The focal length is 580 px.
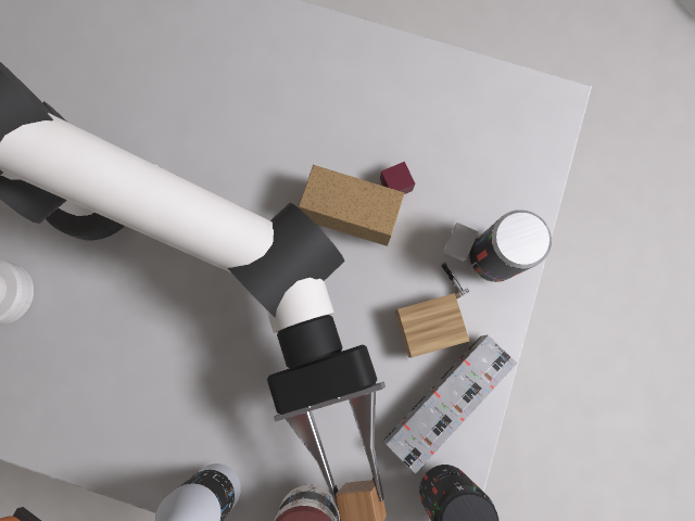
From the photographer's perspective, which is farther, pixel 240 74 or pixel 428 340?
pixel 240 74

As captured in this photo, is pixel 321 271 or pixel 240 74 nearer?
pixel 321 271

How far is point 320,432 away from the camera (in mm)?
715

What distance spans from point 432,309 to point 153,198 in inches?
13.63

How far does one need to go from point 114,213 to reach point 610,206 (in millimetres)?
1435

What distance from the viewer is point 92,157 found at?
53.8 centimetres

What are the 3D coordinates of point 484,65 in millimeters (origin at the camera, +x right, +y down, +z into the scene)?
(190, -269, 797)

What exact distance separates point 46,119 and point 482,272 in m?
0.506

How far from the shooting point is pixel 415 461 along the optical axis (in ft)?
2.200

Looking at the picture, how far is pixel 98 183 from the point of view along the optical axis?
1.775 ft

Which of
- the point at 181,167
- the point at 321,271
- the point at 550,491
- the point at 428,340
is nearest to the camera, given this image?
the point at 321,271

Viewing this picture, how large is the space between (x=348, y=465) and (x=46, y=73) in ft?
2.165

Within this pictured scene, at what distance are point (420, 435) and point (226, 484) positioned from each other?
0.228 meters

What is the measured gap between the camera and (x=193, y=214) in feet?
1.869

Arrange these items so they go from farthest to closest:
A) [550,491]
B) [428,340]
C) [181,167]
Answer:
[550,491] → [181,167] → [428,340]

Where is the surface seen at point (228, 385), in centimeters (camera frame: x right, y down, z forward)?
(-14.9, 15.7, 72.3)

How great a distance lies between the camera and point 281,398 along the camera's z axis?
608mm

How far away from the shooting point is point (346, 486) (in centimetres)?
60.9

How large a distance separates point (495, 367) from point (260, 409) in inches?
11.53

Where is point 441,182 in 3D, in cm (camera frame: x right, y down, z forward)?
(12.5, -10.3, 76.9)

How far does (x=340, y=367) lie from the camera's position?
0.592 meters

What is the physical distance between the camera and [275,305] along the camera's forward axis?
59.8cm
